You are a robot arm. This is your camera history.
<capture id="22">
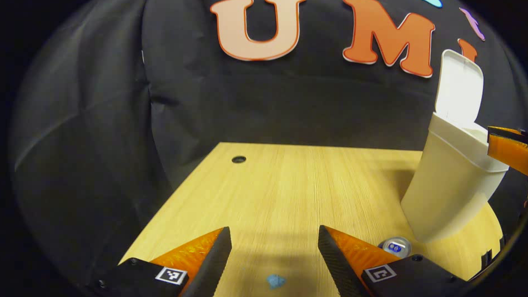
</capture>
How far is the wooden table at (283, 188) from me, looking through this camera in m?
0.413 meters.

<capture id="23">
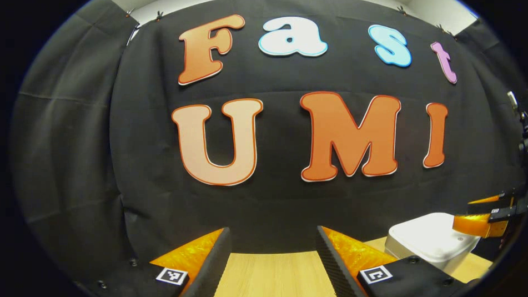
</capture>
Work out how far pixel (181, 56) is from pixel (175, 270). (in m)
Roughly 0.786 meters.

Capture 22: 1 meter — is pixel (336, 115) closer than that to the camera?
Yes

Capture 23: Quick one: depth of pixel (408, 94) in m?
Pixel (408, 94) sits about 0.510 meters away.

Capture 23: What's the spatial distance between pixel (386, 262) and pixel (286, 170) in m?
My estimate is 0.512 meters.

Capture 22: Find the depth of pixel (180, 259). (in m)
0.084 meters or so.

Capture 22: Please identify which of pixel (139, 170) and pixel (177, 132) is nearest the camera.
I'd say pixel (139, 170).

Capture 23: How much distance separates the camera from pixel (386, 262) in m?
It's about 0.062 meters away.

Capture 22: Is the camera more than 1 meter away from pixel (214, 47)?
No

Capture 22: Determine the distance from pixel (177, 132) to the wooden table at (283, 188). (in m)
Best guess: 0.457 meters.

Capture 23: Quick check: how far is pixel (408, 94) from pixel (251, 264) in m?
That's roughly 1.042 meters.

